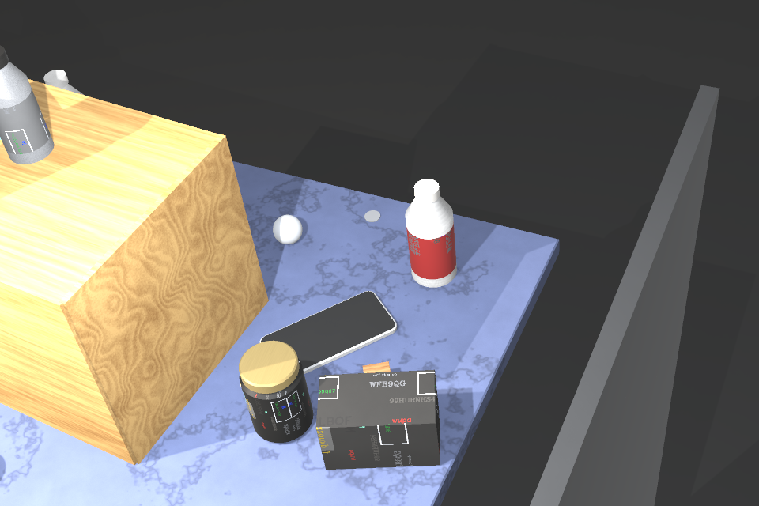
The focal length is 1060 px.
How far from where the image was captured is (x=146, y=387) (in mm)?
1170

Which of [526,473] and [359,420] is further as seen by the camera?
[526,473]

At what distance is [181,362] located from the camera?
121.8 cm

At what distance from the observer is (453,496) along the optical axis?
1928 millimetres

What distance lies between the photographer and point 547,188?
248.4cm

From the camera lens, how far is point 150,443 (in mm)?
1210

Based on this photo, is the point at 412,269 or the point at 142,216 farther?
the point at 412,269

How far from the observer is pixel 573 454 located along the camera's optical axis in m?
0.834

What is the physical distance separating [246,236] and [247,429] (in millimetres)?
229

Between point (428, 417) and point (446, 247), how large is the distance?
0.267m

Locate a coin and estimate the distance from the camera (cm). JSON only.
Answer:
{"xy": [372, 216], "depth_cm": 144.9}

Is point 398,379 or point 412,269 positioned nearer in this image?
point 398,379

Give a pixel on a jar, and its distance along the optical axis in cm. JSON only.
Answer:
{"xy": [275, 391], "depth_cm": 113.4}

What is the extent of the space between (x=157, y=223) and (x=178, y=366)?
19.7 cm

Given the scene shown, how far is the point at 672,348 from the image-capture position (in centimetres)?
135.8

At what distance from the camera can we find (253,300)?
1.324 meters

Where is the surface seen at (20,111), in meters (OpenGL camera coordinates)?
(-0.381, 0.150, -1.123)

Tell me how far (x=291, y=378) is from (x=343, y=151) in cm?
156.9

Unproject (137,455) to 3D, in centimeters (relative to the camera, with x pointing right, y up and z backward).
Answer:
(-27.3, -22.9, -119.4)
